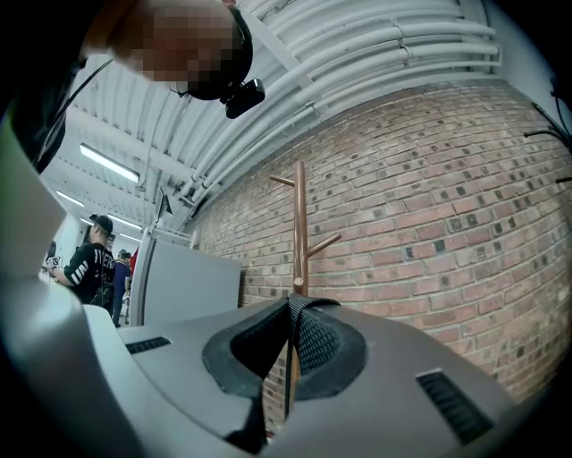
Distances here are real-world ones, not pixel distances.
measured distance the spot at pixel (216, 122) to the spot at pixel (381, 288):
1.953 m
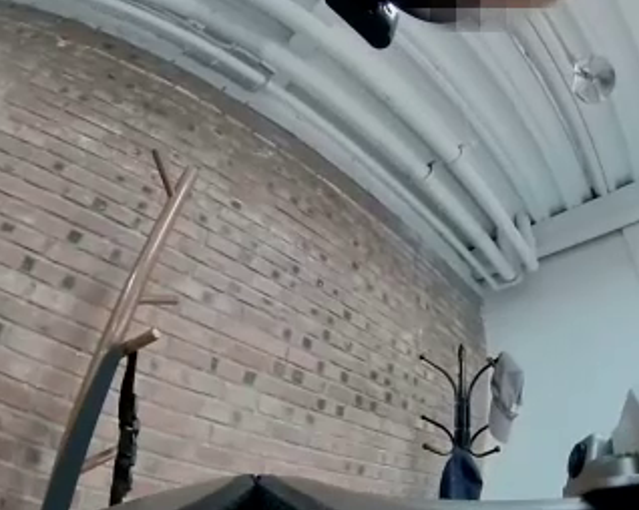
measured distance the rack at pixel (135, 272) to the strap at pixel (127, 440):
0.256 m
